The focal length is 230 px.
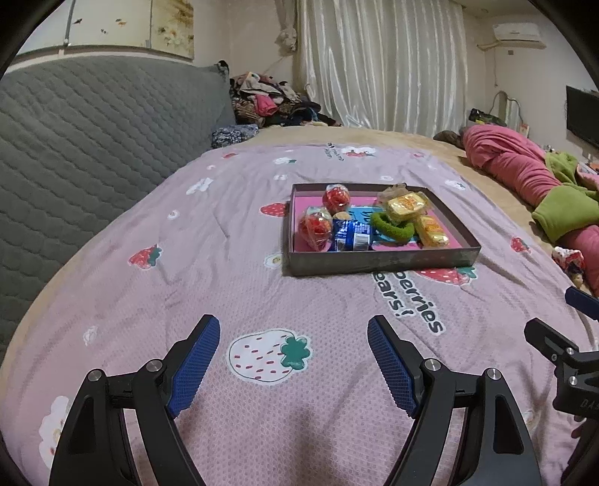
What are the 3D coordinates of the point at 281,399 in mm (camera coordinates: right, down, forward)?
(-12, 120, 165)

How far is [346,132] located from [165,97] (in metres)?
1.004

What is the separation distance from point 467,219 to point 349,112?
225.9 centimetres

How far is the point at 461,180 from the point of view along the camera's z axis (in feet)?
1.897

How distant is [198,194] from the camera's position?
0.504 meters

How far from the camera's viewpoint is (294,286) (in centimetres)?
28.1

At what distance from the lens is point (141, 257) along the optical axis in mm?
311

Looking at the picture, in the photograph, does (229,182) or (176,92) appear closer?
(229,182)

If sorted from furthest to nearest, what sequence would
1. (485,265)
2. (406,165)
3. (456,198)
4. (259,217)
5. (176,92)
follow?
(176,92)
(406,165)
(456,198)
(259,217)
(485,265)

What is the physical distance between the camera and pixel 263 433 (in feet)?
0.461

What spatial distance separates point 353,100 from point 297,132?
1338 mm

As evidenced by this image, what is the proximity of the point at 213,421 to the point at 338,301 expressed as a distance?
0.605ft

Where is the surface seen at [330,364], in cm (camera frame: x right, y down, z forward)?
(3.1, 9.9, 19.2)

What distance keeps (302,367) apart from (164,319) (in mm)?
164

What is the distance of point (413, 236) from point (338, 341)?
23.9 cm

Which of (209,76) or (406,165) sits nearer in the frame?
(406,165)

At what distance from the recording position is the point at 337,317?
240mm

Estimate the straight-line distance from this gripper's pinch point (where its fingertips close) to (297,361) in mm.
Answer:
90

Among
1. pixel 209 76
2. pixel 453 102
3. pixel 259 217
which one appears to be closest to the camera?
pixel 259 217

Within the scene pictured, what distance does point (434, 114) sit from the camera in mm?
2098

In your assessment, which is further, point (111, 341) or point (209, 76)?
point (209, 76)

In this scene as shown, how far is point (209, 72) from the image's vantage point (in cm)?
110.8

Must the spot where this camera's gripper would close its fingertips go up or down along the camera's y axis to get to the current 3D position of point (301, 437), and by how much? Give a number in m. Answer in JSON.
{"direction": "down", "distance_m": 0.105}

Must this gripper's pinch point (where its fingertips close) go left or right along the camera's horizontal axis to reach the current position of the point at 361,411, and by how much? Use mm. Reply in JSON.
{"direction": "right", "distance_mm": 54}

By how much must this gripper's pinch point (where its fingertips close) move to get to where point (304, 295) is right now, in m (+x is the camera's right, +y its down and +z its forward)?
(0.010, 0.012, 0.138)

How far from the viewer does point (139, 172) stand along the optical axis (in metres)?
0.582

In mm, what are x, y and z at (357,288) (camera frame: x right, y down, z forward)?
(75, 40, 277)
